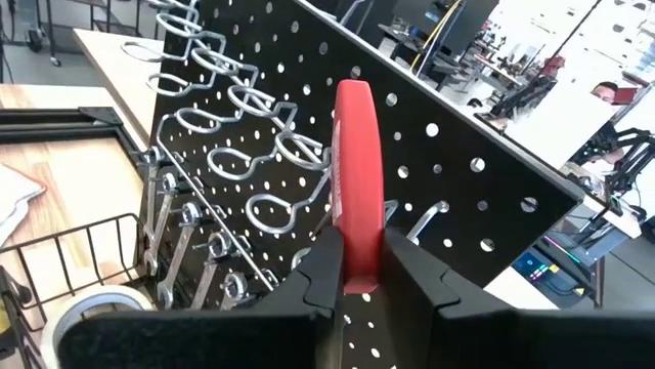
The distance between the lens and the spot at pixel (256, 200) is 0.231 meters.
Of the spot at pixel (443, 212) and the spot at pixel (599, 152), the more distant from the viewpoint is the spot at pixel (599, 152).
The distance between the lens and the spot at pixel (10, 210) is 0.442 meters.
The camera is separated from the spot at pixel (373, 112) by 0.118 meters.
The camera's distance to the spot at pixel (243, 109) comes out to 0.212 meters.
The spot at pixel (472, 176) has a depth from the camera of 0.138 meters.
